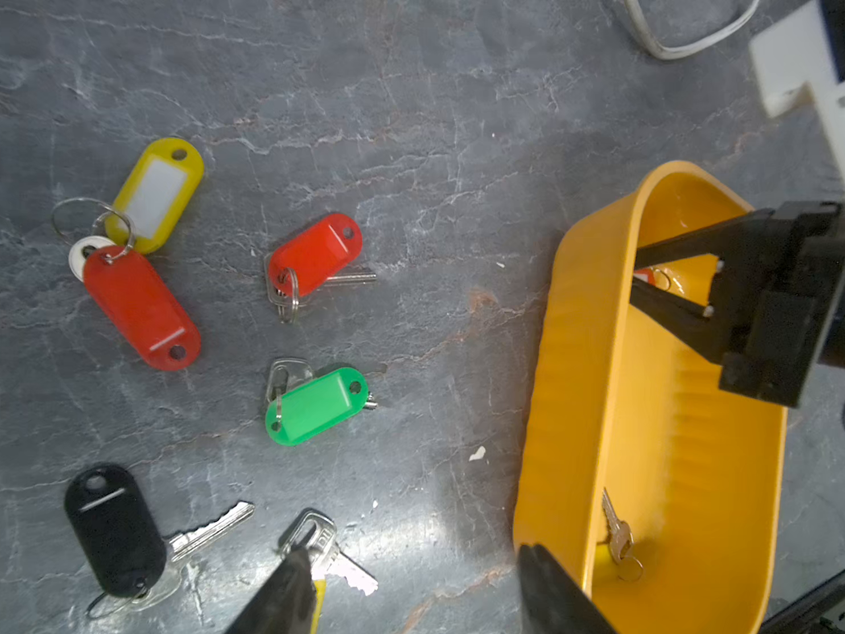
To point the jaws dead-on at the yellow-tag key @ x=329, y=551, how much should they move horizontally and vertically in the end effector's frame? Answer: Move the gripper 41 millimeters to the left and 75 millimeters down.
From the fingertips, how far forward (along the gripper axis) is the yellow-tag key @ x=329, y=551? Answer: 58 millimeters or so.
